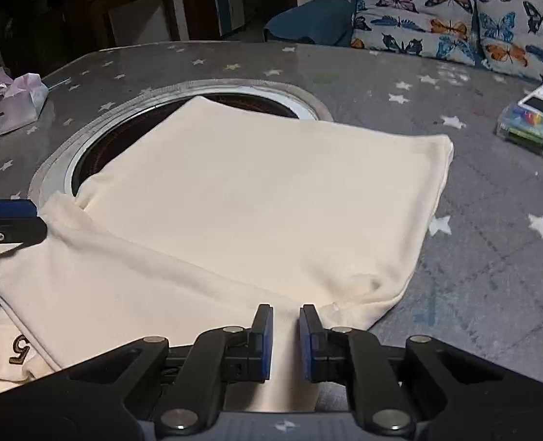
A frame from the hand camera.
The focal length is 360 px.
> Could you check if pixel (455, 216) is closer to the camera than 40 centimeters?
Yes.
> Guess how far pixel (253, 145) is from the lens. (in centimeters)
About 32 centimeters.
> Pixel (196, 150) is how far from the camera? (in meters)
About 0.32 meters.
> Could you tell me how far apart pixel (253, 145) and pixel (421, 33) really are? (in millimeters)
About 1584 millimeters.
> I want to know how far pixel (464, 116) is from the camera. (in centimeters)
About 34 centimeters.
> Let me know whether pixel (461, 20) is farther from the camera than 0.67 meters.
Yes.
